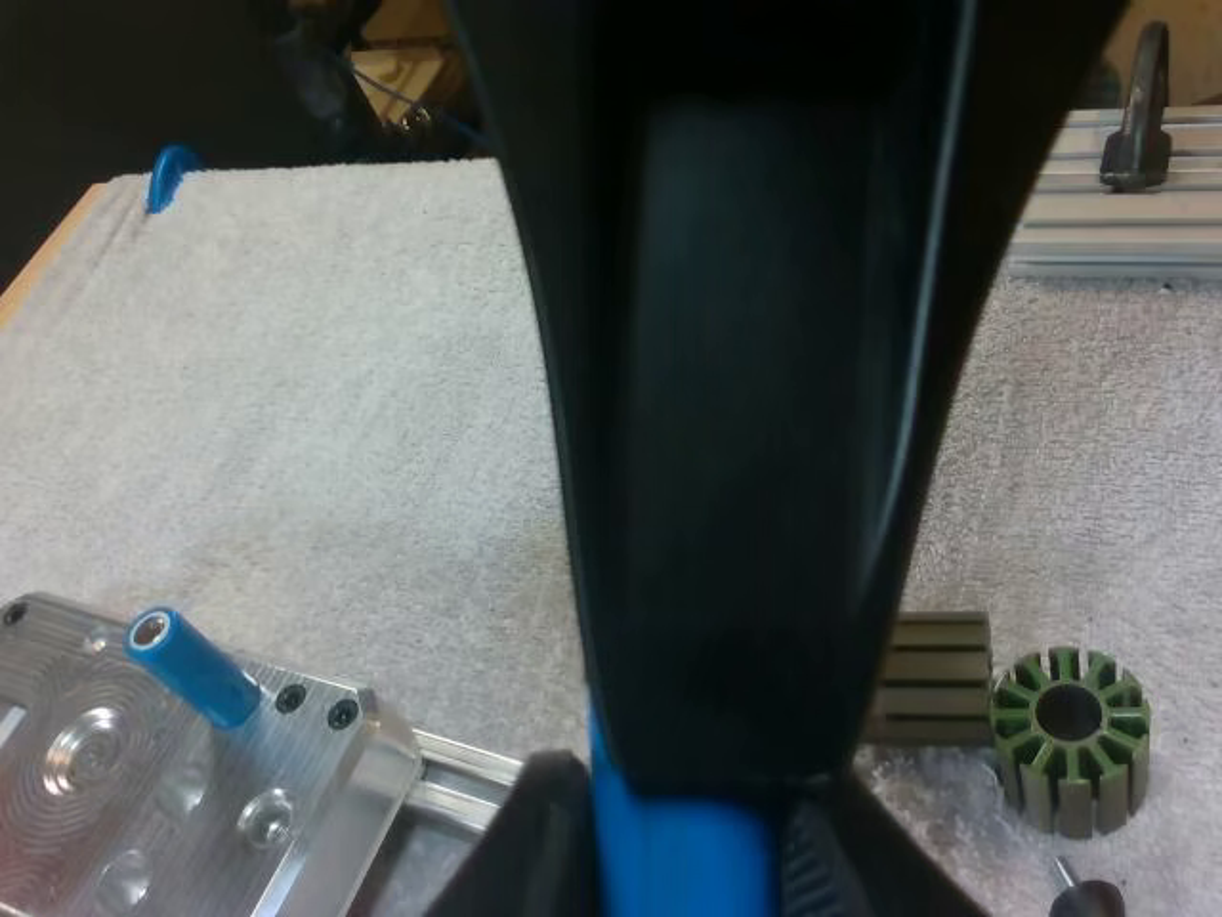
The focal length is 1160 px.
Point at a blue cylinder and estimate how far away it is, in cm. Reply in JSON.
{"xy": [180, 658], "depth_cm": 35.0}
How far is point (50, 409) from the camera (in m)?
0.62
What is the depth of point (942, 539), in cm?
40.4
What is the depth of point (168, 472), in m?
0.56
